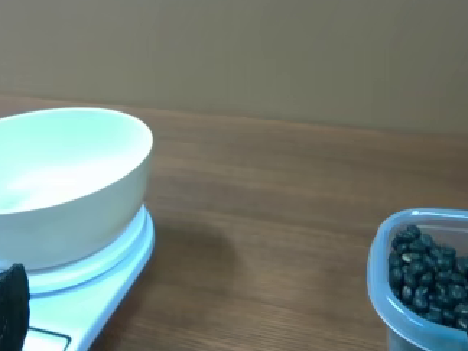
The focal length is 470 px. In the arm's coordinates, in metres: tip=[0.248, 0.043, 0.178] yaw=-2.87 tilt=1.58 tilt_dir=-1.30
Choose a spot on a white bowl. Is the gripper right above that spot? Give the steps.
White bowl: pixel (28, 185)
Where the gripper would land: below the image
Offset right in the image ≈ -0.200 m
Offset up in the image ≈ 0.271 m
Image right, in the arm's axes = (cos(yaw), sin(yaw)) = (cos(-2.87), sin(-2.87)) = (-0.963, -0.268)
Image up, in the arm's axes = (-sin(yaw), cos(yaw)) = (0.268, -0.963)
Move = offset right · image right + offset up · image up = -0.200 · (-0.963, -0.268) + 0.271 · (0.268, -0.963) = (0.265, -0.207) m
Target = tip + move = (0.248, 0.043) + (0.265, -0.207) = (0.513, -0.164) m
Length of the move = √(0.265² + (-0.207)²) = 0.336 m
Lined up (within 0.02 m)? 0.336 ≥ 0.02, so no
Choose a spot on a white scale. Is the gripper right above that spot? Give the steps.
White scale: pixel (80, 289)
Where the gripper would land: below the image
Offset right in the image ≈ -0.126 m
Offset up in the image ≈ 0.175 m
Image right, in the arm's axes = (cos(yaw), sin(yaw)) = (cos(-2.87), sin(-2.87)) = (-0.963, -0.268)
Image up, in the arm's axes = (-sin(yaw), cos(yaw)) = (0.268, -0.963)
Move = offset right · image right + offset up · image up = -0.126 · (-0.963, -0.268) + 0.175 · (0.268, -0.963) = (0.168, -0.135) m
Target = tip + move = (0.248, 0.043) + (0.168, -0.135) = (0.416, -0.092) m
Length of the move = √(0.168² + (-0.135)²) = 0.216 m
Lined up (within 0.02 m)? 0.216 ≥ 0.02, so no
